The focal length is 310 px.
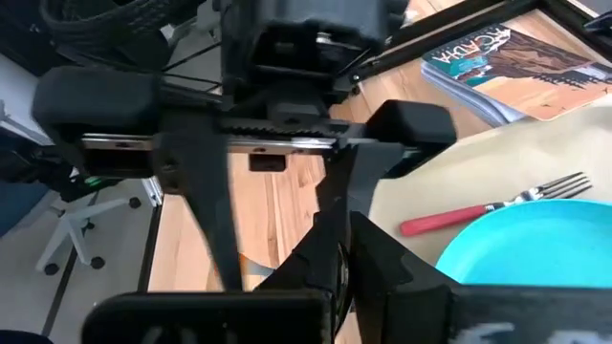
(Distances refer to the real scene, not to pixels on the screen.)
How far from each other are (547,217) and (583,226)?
0.099ft

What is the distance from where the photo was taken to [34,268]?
2.01m

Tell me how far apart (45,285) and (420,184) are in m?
2.42

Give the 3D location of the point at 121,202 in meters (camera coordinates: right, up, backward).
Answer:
(-1.244, -0.190, -2.018)

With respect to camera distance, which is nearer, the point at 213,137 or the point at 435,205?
the point at 213,137

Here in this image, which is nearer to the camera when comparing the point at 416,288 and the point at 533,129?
the point at 416,288

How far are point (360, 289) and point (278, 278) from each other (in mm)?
24

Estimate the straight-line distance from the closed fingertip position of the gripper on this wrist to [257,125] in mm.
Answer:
62

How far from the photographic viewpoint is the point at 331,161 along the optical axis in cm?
17.2

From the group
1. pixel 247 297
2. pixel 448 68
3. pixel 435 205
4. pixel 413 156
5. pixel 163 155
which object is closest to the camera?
pixel 247 297

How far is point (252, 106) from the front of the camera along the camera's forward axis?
14.3cm

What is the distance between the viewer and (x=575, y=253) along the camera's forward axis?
0.987 feet

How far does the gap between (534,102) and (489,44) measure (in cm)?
14.8

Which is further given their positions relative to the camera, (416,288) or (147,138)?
(147,138)

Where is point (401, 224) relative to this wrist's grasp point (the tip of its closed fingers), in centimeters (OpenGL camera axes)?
(10.2, -4.5, -27.7)

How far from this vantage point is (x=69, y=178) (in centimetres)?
67.2

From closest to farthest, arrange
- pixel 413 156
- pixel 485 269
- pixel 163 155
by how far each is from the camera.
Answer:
pixel 163 155 < pixel 413 156 < pixel 485 269

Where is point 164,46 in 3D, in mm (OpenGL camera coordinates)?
(-1498, 1299, -3143)

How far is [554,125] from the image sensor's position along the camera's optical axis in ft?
1.25

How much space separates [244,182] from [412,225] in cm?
29.1

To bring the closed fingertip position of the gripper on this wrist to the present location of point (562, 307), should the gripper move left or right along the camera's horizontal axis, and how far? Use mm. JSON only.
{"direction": "right", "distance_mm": 18}

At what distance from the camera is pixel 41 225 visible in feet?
7.33

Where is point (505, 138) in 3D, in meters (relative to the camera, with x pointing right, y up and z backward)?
(0.251, 0.045, -0.397)

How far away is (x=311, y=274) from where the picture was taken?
6.3cm

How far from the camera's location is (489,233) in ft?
1.06

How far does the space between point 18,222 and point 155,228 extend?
59.17 inches

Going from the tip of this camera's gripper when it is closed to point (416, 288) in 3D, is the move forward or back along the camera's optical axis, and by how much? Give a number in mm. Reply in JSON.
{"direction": "back", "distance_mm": 52}
